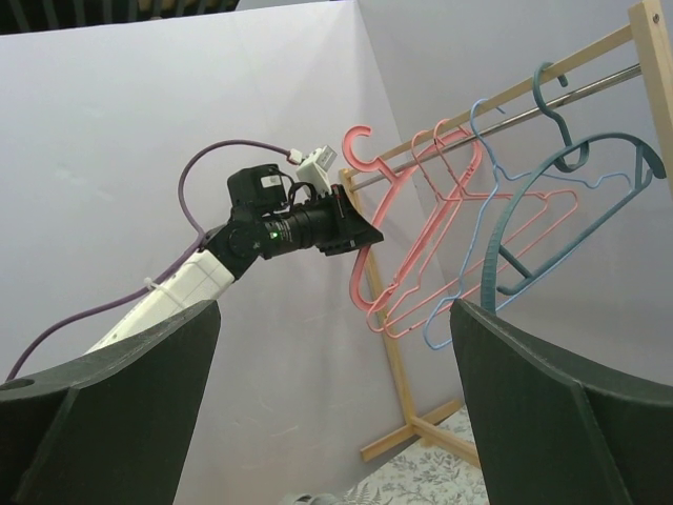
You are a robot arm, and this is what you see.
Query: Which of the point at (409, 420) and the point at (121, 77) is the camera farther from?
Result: The point at (409, 420).
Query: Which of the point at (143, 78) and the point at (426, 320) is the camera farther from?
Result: The point at (426, 320).
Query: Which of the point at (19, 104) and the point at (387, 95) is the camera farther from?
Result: The point at (387, 95).
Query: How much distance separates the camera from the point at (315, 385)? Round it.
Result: 0.84 metres.
